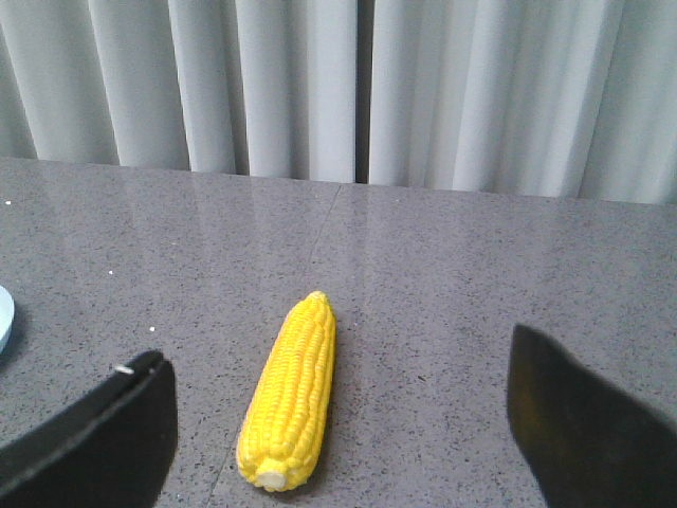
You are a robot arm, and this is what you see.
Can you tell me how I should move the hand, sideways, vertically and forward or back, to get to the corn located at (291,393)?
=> Left: 3.2cm; down: 13.2cm; forward: 17.4cm
